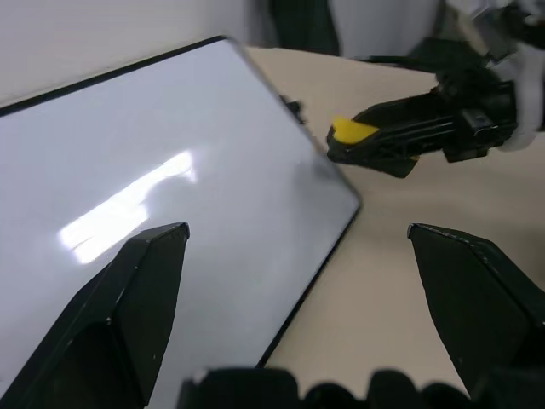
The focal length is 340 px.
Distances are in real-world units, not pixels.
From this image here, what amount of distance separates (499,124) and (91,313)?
0.24 metres

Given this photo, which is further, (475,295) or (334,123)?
(334,123)

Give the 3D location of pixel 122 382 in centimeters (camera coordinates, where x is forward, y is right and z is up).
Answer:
(6.5, -2.9, -3.4)

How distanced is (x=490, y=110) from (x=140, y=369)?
238 millimetres

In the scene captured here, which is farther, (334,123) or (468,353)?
(334,123)

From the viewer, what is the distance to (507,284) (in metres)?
0.07

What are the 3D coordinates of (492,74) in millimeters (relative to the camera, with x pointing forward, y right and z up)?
(211, 139, 84)

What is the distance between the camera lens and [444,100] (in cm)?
22.5

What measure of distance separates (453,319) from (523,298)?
22 millimetres

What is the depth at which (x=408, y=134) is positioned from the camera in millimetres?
218

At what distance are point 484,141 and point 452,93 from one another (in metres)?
0.04

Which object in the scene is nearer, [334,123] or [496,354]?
[496,354]

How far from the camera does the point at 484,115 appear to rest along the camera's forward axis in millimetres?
212

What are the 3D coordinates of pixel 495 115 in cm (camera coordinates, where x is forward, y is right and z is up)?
(21.0, 14.1, 5.7)

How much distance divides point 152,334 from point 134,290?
0.01 metres

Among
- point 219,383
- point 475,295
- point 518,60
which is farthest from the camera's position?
point 518,60

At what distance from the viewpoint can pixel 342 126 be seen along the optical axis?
0.23 meters

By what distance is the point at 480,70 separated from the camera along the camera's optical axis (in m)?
0.21

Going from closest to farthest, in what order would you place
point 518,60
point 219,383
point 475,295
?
point 219,383
point 475,295
point 518,60

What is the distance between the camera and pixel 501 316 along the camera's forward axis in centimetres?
6.5

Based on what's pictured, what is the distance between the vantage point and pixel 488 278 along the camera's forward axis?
0.07 metres

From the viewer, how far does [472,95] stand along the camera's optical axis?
214mm

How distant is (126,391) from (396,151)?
0.688 feet
